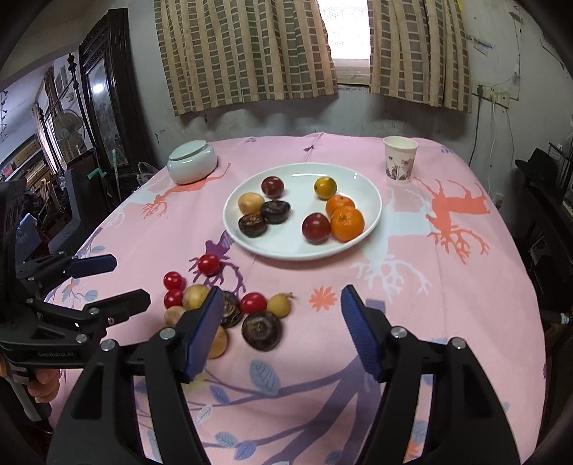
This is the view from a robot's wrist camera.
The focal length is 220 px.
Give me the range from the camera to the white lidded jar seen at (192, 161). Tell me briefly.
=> It's about 49.1 cm away.
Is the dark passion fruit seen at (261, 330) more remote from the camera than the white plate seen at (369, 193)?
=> no
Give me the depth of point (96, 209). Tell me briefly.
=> It's roughly 137.6 cm from the lens.
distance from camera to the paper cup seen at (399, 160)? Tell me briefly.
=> Around 35.8 cm.
